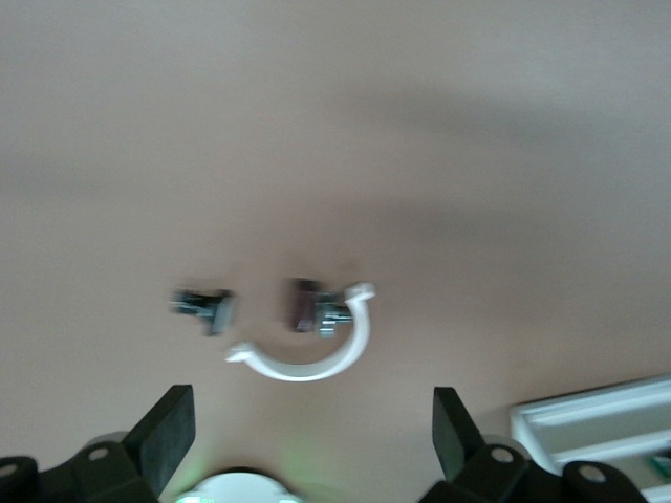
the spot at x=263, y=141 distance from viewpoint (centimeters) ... 41.6
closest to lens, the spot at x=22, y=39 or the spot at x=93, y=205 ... spot at x=22, y=39
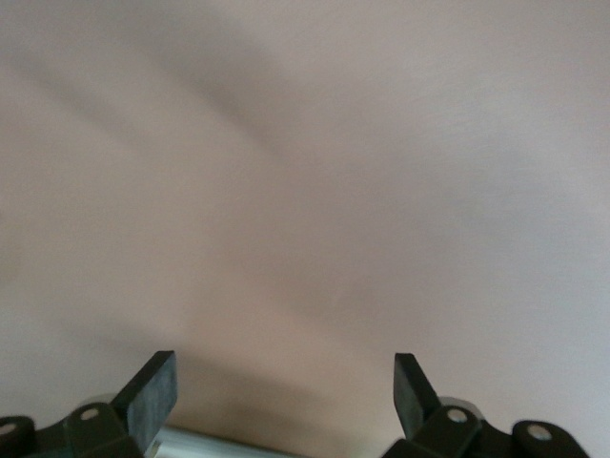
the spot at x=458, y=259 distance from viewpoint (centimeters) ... 32.3
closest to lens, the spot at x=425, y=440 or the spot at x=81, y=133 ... spot at x=425, y=440
